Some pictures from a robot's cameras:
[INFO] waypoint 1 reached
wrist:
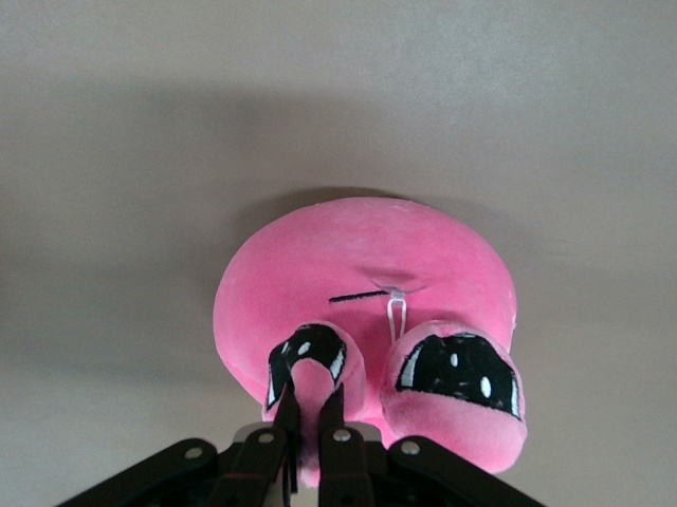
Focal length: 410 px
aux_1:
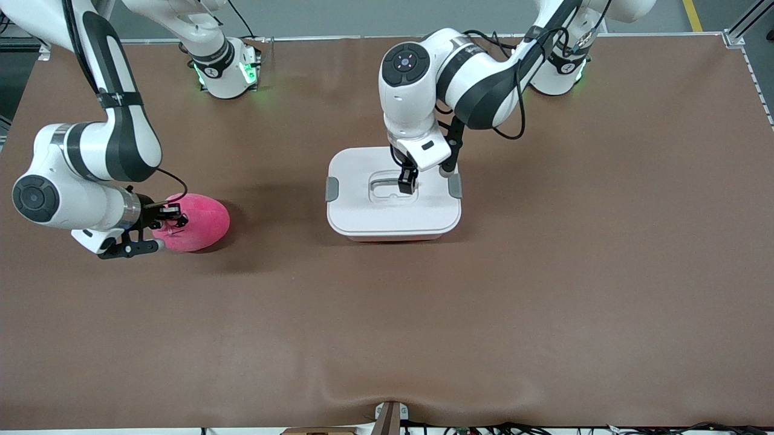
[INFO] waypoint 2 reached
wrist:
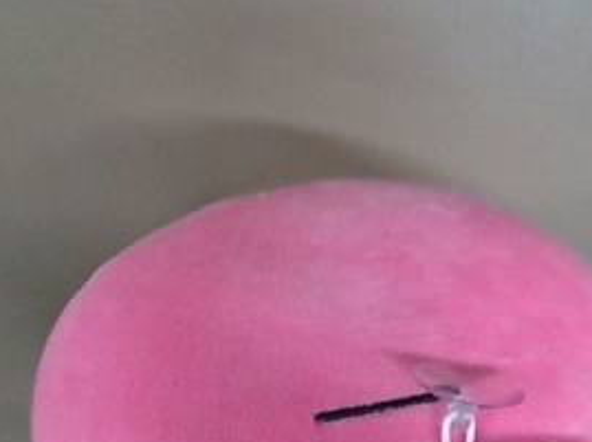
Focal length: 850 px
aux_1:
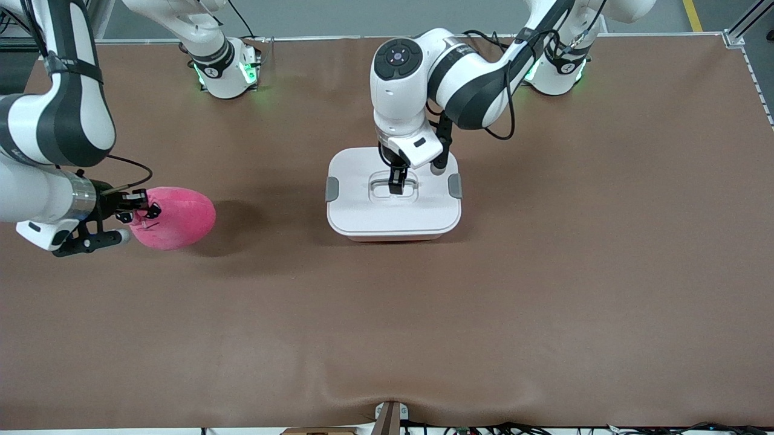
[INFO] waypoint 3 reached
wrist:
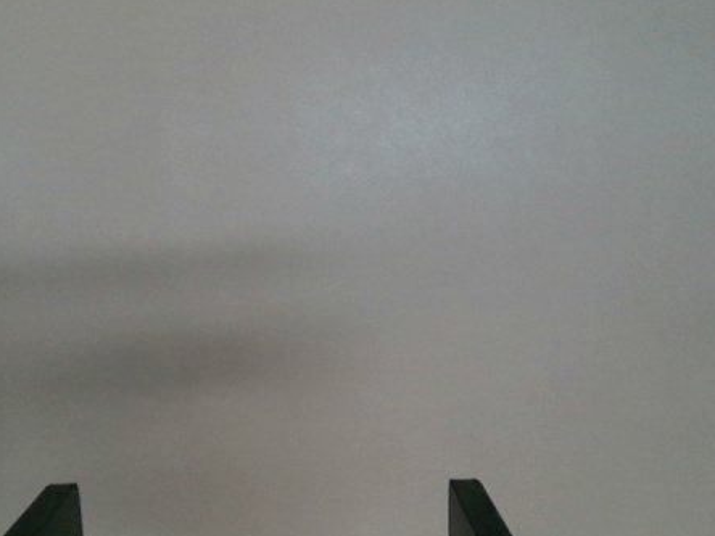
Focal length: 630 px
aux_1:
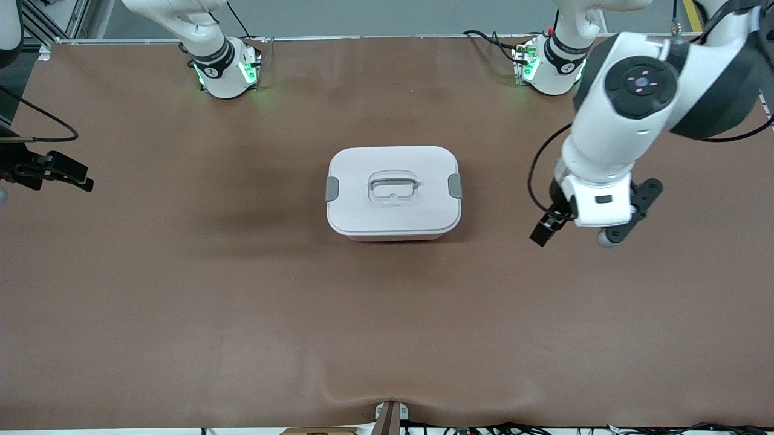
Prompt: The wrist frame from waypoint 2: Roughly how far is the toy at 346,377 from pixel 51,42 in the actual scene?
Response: Roughly 259 mm in a straight line.

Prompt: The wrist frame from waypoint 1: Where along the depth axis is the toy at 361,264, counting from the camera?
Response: The toy at 361,264 sits about 208 mm away.

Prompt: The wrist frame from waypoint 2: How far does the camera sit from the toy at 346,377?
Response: Roughly 207 mm from the viewpoint.

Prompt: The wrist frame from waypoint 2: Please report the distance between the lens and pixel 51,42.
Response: Looks like 404 mm.

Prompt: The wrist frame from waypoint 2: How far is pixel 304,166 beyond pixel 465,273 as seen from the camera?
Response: I'd say 174 mm.

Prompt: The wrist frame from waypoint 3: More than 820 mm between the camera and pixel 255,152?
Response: no

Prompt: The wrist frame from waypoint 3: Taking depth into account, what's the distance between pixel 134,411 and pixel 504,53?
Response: Approximately 466 mm.

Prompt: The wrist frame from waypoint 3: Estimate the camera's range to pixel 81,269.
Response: Looks like 551 mm.

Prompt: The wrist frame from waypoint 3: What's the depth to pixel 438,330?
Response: About 581 mm.

